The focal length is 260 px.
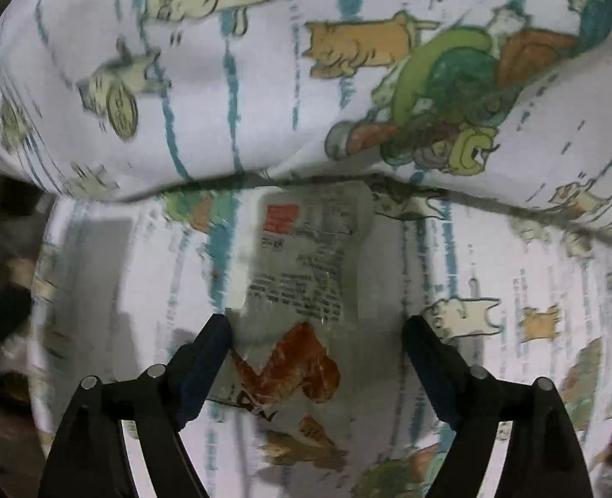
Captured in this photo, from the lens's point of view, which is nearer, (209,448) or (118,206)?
(209,448)

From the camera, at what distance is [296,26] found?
0.062 metres

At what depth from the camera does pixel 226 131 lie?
92 millimetres

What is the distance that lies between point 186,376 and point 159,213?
0.101 meters

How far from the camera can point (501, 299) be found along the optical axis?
10.7cm

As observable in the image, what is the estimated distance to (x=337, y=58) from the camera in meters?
0.067

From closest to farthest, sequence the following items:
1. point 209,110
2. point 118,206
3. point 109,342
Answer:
point 209,110 < point 109,342 < point 118,206

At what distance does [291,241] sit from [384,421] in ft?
0.316

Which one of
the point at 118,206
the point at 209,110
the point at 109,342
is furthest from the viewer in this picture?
the point at 118,206

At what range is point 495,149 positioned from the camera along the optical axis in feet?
0.256

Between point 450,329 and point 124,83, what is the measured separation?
7.22 inches

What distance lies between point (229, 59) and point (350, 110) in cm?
4.8

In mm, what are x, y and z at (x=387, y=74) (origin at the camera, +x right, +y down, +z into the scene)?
(25, -55, 66)

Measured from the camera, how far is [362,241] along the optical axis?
122 millimetres

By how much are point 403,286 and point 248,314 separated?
73 mm

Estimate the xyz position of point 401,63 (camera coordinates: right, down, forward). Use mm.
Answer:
(29, -57, 61)

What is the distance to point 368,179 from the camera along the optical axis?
0.130 metres

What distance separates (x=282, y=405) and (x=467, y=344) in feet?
0.301

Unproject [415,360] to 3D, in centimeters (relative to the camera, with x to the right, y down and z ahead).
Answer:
(4.3, 4.4, 9.0)

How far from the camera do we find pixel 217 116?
88 mm

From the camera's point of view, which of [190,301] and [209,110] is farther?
[190,301]

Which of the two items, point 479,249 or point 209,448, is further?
point 479,249

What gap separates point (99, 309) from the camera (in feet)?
0.395
